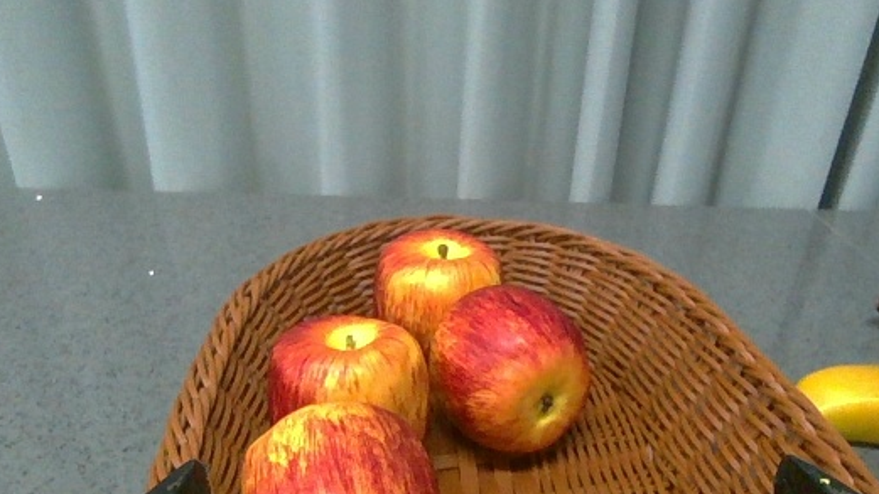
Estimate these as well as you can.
Q: After going 0.075 meters forward, am I still short of the apples seen at (510, 365)?
A: Yes.
Q: tcp to the basket seen at (675, 420) along the approach axis, how far
A: Around 0.168 meters.
Q: The apples seen at (510, 365): left or right of the hand?
A: Right.
Q: What side-to-side motion aligns the claw with the basket seen at (675, 420)?
A: 0.109 meters to the right.
